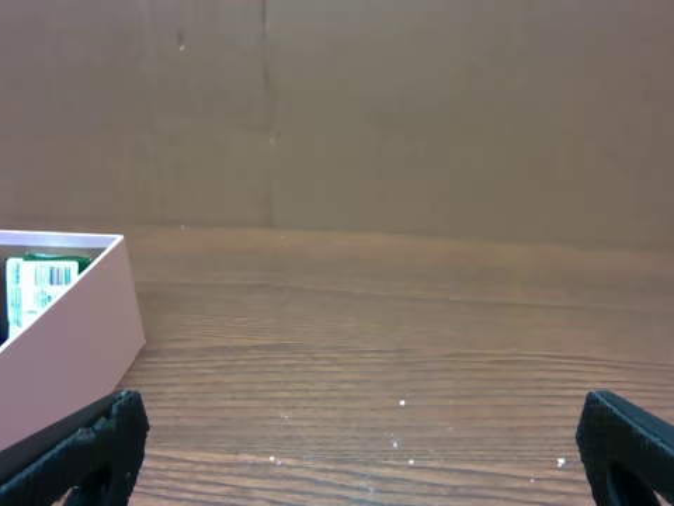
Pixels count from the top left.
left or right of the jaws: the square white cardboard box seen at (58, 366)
left

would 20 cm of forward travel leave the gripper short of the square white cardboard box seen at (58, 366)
nope

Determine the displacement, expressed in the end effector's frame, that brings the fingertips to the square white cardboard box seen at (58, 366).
left by 18.2 cm, down by 10.7 cm, forward by 14.8 cm

